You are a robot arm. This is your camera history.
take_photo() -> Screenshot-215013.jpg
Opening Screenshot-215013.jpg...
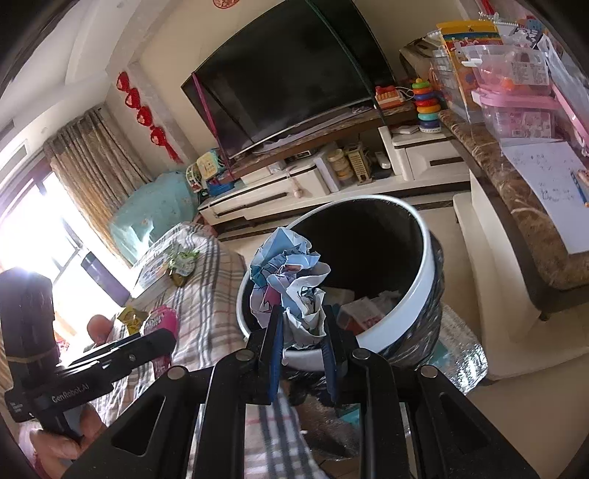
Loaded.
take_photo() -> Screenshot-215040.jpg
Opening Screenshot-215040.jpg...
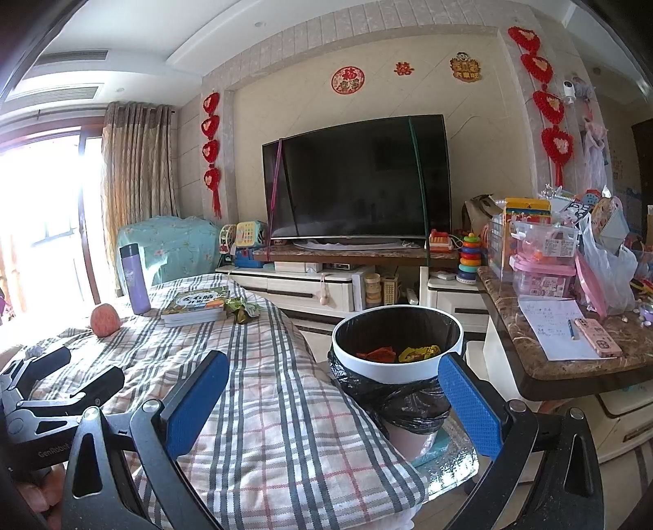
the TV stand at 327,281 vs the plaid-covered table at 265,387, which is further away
the TV stand
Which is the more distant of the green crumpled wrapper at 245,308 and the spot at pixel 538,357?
the green crumpled wrapper at 245,308
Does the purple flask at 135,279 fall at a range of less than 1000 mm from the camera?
yes
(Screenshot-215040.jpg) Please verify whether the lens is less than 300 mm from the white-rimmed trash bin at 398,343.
no
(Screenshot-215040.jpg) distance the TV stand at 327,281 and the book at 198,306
941 mm
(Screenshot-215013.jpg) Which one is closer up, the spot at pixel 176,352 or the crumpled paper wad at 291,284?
the crumpled paper wad at 291,284
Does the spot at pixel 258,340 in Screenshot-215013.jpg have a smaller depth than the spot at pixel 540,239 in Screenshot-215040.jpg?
yes
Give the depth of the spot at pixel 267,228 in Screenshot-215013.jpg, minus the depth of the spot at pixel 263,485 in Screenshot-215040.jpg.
1362 mm
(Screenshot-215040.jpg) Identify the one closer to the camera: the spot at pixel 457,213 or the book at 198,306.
the book at 198,306
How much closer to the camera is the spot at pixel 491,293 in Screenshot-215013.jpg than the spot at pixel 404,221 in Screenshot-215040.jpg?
918 mm
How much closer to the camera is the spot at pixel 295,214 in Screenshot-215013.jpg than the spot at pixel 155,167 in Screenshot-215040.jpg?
608 mm
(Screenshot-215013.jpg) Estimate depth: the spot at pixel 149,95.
1333 mm
